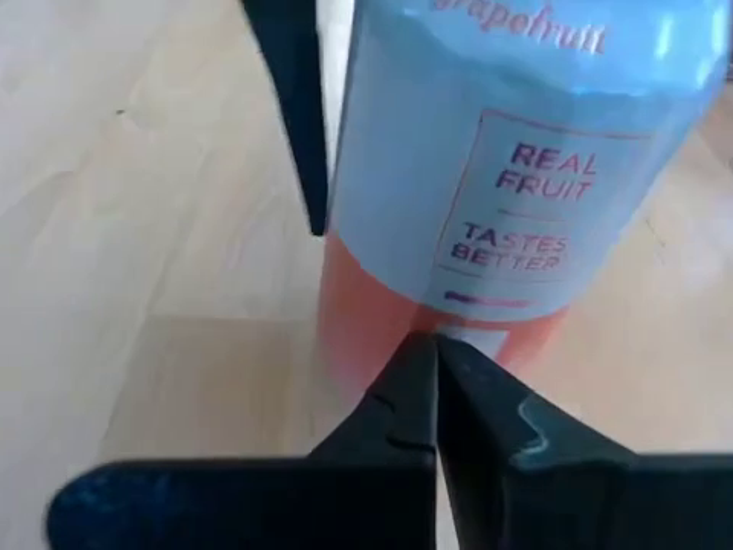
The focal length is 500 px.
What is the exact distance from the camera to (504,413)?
6.8cm

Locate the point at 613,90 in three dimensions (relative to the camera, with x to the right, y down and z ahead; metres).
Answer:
(0.036, -0.027, 0.072)

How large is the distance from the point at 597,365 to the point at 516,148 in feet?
0.429

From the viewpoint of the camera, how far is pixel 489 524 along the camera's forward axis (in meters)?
0.068

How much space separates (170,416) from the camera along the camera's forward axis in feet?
0.474

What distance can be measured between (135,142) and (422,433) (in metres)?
0.221

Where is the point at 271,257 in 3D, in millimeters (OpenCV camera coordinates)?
(-37, -7, 195)

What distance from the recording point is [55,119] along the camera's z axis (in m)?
0.239

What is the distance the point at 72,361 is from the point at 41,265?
45mm

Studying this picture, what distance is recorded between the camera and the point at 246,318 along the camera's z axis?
173 mm

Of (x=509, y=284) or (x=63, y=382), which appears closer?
(x=509, y=284)

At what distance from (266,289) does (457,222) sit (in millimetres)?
108

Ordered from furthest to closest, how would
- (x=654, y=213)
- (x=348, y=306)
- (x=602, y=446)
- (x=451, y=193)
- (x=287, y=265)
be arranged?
(x=654, y=213) → (x=287, y=265) → (x=348, y=306) → (x=451, y=193) → (x=602, y=446)

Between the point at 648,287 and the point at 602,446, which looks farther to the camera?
the point at 648,287

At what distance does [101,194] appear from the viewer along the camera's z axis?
8.12 inches

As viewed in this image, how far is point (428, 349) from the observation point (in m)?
0.094

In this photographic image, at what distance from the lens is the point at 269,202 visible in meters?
0.218

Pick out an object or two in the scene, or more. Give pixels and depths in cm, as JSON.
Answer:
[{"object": "can", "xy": [523, 168], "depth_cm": 8.1}]
